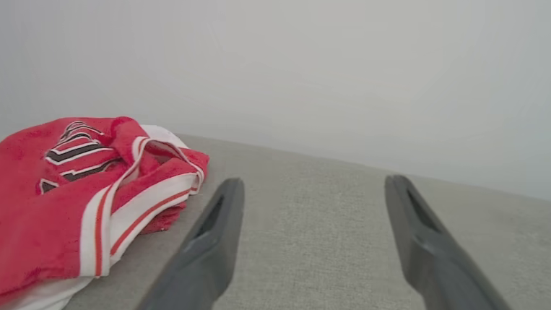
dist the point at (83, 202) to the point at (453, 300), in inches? ~9.9 inches.
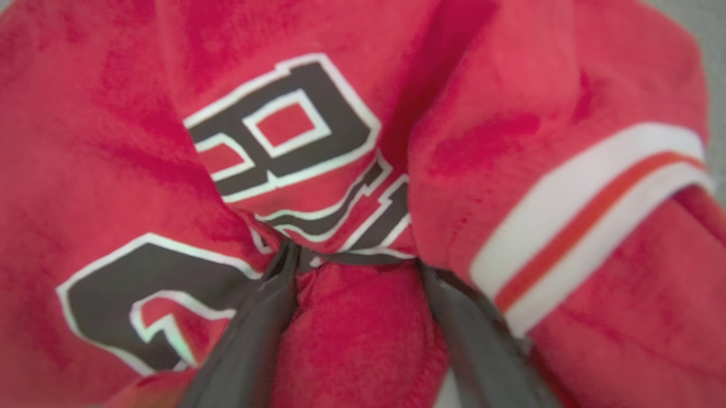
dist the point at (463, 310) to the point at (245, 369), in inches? ~2.2 inches.
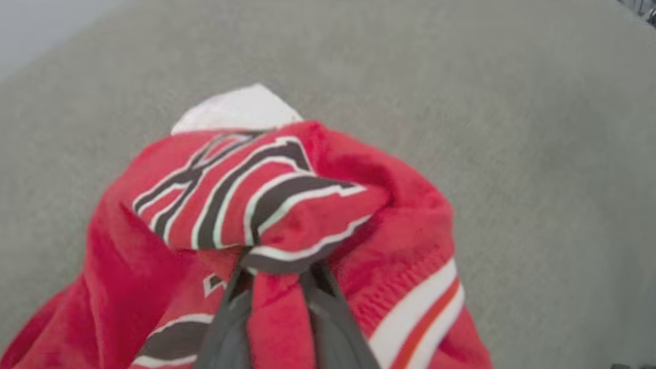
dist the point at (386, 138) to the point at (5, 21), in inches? ~12.1 inches.
